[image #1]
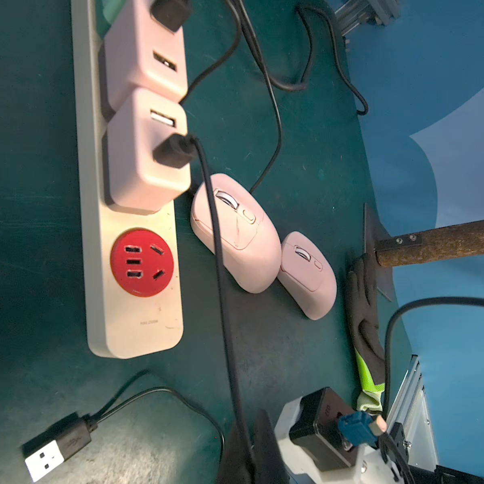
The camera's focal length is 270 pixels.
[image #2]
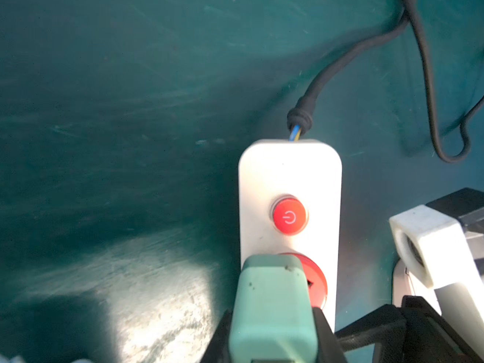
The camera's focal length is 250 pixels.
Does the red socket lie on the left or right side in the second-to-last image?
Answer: left
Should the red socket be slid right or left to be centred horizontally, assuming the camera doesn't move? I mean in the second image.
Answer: left
